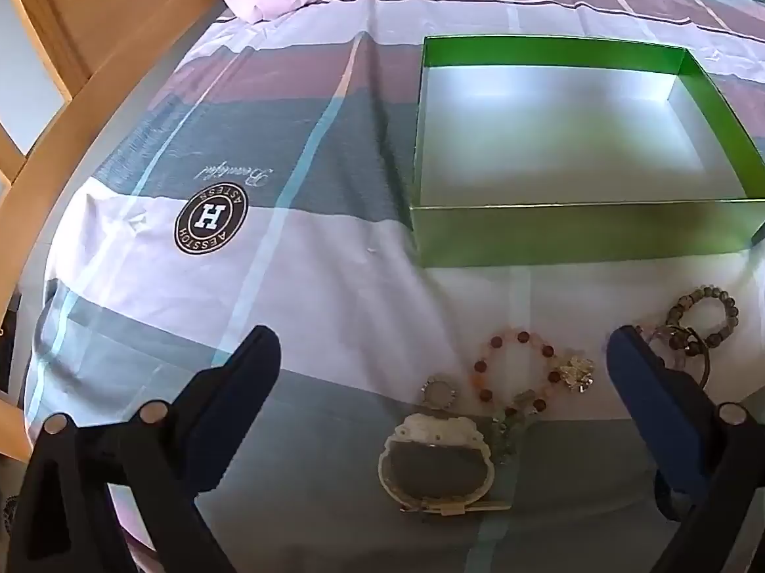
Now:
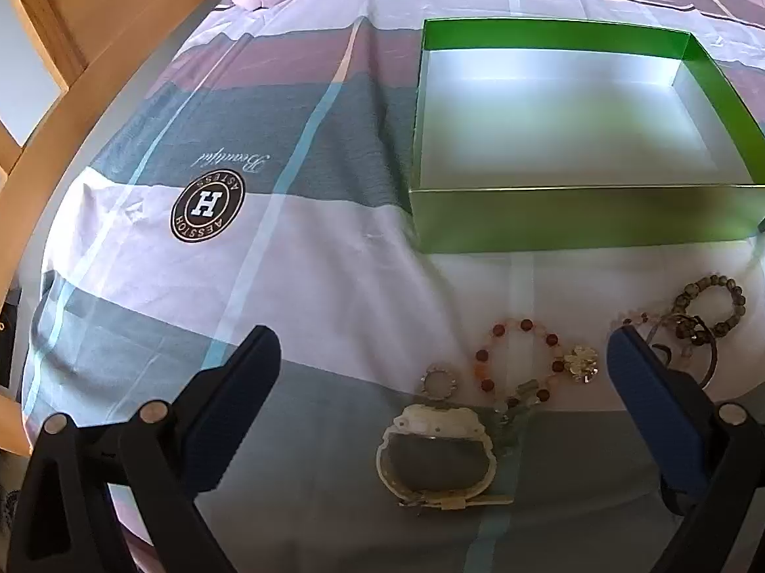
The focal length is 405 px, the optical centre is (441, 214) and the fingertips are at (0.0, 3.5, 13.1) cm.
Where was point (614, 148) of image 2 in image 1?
[608, 164]
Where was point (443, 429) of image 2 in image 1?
[443, 437]
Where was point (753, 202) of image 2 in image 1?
[746, 215]
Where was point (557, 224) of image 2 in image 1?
[554, 239]
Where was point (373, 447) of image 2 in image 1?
[375, 454]
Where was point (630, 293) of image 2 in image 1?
[625, 305]
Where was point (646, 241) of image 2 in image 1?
[641, 254]
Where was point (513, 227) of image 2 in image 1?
[511, 242]
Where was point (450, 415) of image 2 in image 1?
[450, 424]
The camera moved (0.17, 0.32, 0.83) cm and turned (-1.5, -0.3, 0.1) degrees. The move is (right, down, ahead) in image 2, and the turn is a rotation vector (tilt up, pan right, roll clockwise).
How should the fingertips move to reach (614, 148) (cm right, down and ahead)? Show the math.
Match in image 1: (608, 164)
Lens distortion: small
Without the rotation = (608, 164) rotated by (1.5, 0.3, -0.1) degrees = (611, 153)
Disparity in y = 153 - 148 = 5 px, too small to triangulate
Depth ≈ 33.0 cm
Right of the camera ≈ 15.2 cm
Down from the camera ≈ -5.8 cm
Offset = (right, down, depth) - fingertips = (15.2, -5.8, 33.0) - (0.0, 3.5, 13.1) = (15.2, -9.3, 19.9) cm
Between the fingers? no
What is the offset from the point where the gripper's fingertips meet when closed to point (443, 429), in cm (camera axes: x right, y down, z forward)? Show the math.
Match in image 1: (443, 437)
Lens distortion: too large to triangulate
Depth ≈ 18.8 cm
Right of the camera ≈ 0.1 cm
Down from the camera ≈ 11.2 cm
Offset = (right, down, depth) - fingertips = (0.1, 11.2, 18.8) - (0.0, 3.5, 13.1) = (0.1, 7.7, 5.7) cm
Between the fingers? no
